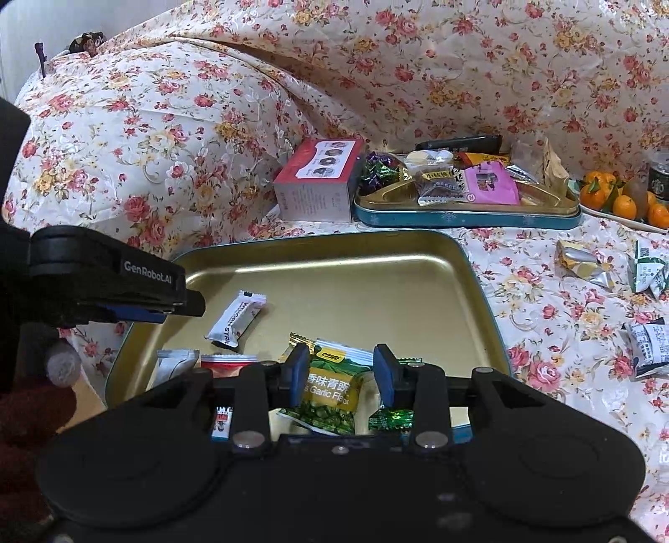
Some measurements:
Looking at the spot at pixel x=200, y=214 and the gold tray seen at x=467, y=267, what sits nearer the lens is the gold tray seen at x=467, y=267.
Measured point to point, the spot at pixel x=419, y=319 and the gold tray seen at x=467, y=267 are 6.3 cm apart.
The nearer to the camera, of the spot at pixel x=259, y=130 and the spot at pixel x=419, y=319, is the spot at pixel x=419, y=319.
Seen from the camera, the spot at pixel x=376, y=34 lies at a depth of 34.3 cm.
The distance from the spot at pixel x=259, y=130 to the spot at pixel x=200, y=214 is 15.1 cm.
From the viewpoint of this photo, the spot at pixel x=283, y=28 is 35.5 cm away.
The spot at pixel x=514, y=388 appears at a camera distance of 7.3 cm.
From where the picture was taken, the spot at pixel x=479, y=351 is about 22.0 cm away.
